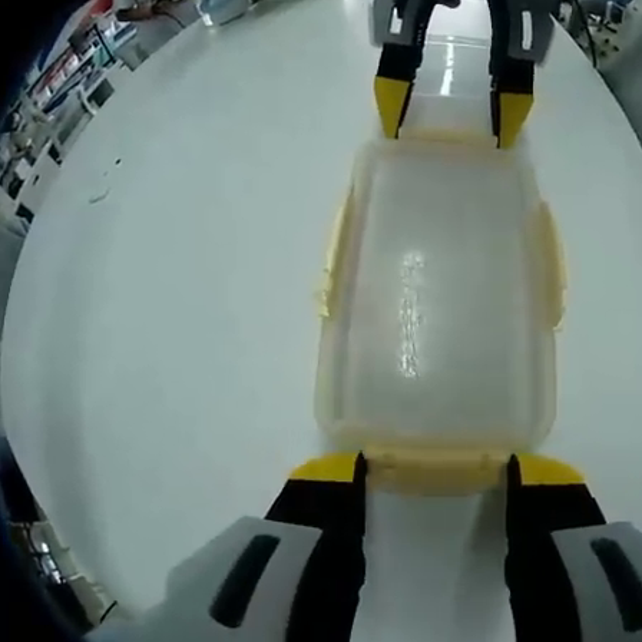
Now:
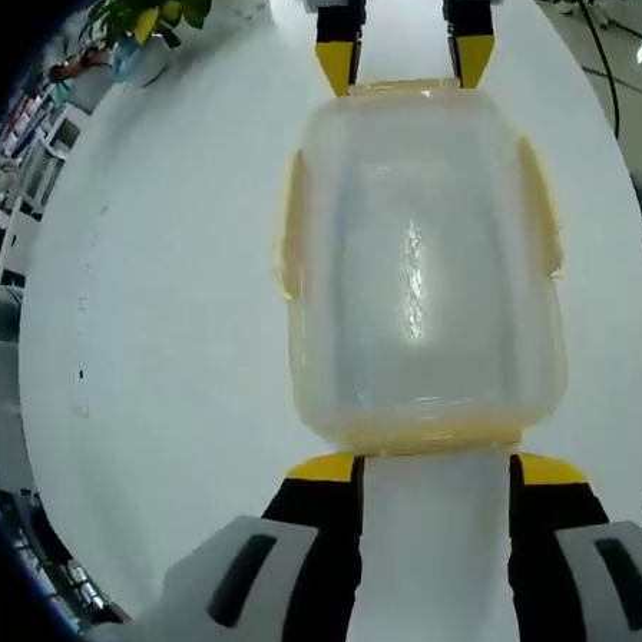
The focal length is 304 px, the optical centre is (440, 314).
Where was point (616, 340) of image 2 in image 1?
[597, 117]
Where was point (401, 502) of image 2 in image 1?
[426, 154]
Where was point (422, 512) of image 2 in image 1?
[445, 164]
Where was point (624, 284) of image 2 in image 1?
[596, 99]
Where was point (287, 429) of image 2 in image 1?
[334, 114]
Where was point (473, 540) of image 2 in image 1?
[501, 202]
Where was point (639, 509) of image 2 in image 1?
out of view
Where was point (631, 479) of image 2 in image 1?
out of view
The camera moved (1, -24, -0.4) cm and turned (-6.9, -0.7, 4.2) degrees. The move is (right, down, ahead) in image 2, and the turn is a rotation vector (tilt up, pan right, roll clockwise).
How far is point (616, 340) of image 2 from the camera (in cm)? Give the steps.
Match in image 1: (597, 117)
Lens distortion: too large to triangulate
Depth ≈ 19.1 cm
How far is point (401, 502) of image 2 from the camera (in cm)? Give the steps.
Match in image 1: (426, 154)
Lens distortion: too large to triangulate
Depth ≈ 16.4 cm
